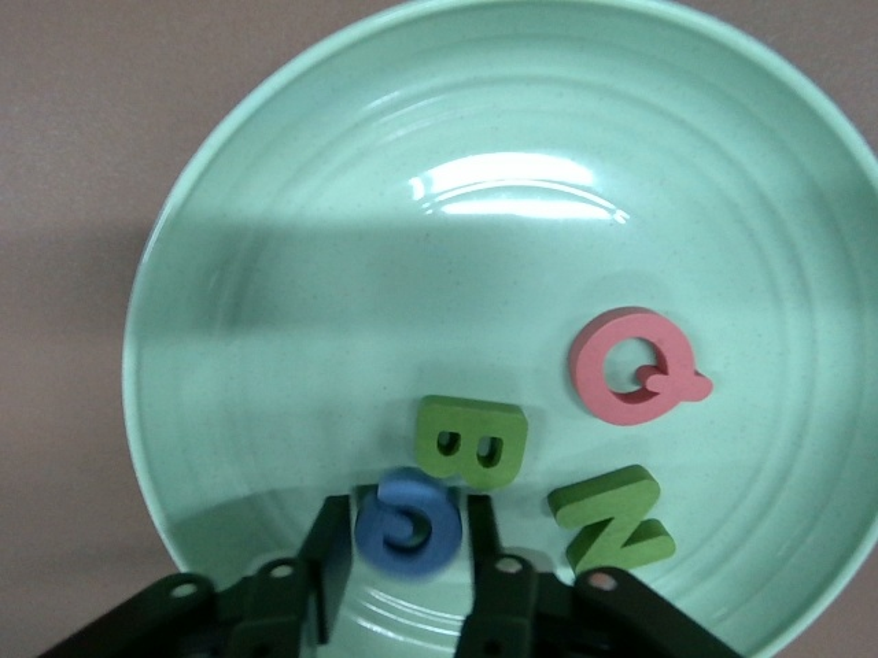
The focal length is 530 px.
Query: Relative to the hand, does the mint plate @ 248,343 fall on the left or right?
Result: left
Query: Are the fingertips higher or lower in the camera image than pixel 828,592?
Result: higher
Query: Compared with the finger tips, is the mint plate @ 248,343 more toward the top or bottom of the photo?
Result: top
